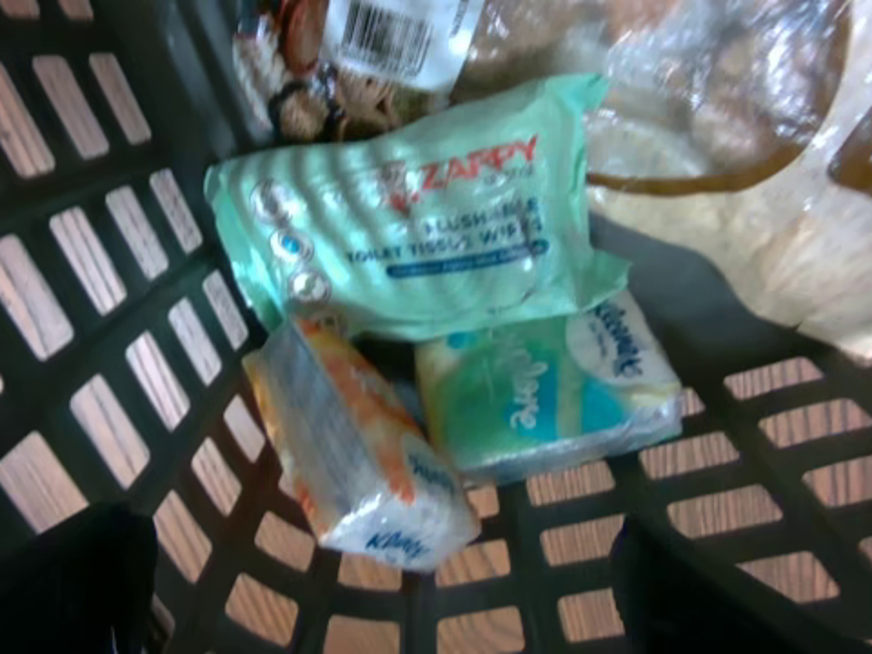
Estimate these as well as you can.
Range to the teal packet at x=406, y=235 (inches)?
Maybe 6.9 in.
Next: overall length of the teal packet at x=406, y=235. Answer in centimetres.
About 11.2 cm.
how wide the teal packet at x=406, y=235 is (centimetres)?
I'd put it at 6.5 cm.
